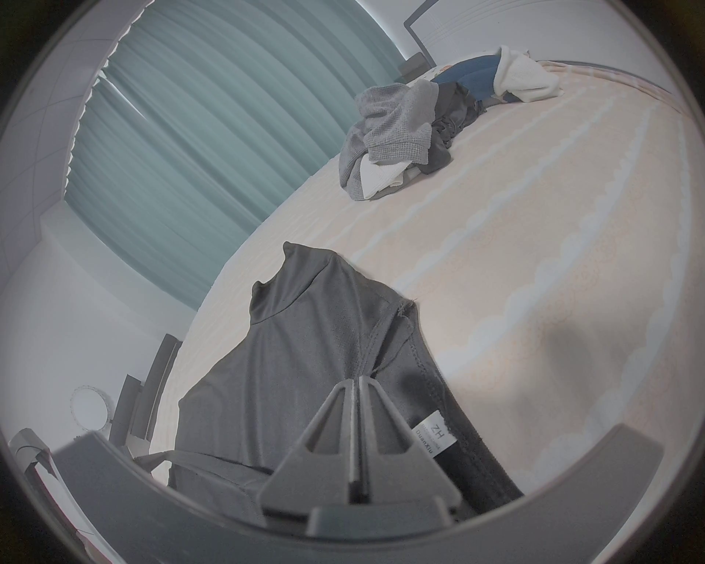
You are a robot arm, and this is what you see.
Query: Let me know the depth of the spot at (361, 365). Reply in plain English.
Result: From where the picture was taken, the spot at (361, 365) is about 5.0 inches away.
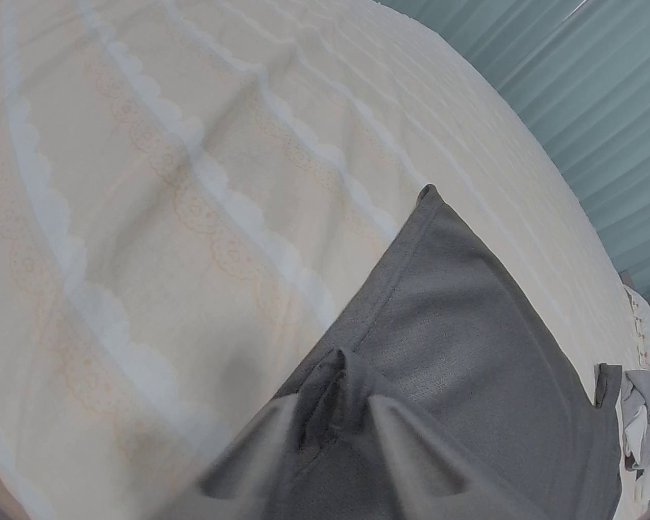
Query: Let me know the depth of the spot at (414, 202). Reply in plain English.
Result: From where the picture was taken, the spot at (414, 202) is about 7.8 inches away.
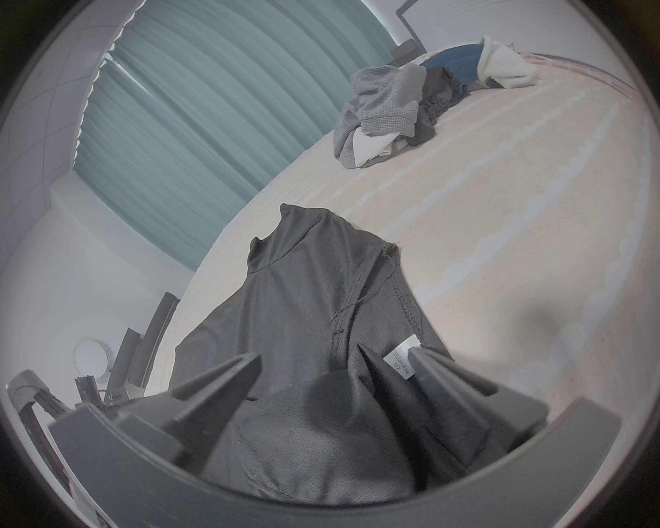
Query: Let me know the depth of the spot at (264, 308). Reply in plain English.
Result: From where the picture was taken, the spot at (264, 308) is about 8.5 inches away.
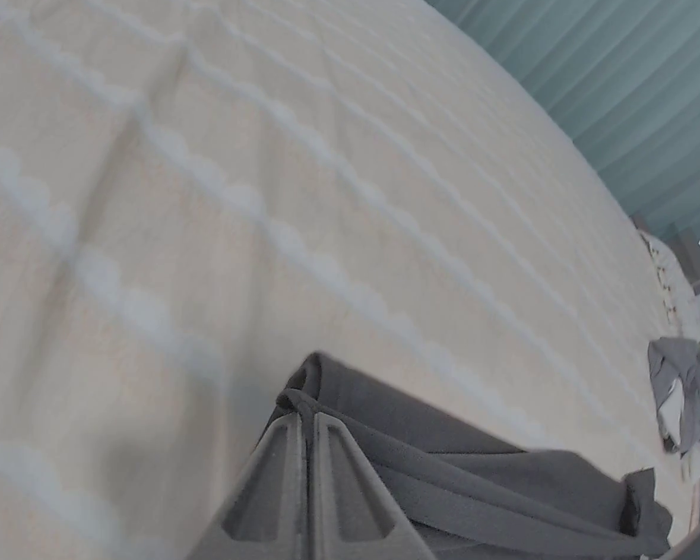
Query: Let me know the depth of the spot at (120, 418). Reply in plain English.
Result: From where the picture was taken, the spot at (120, 418) is about 3.5 inches away.
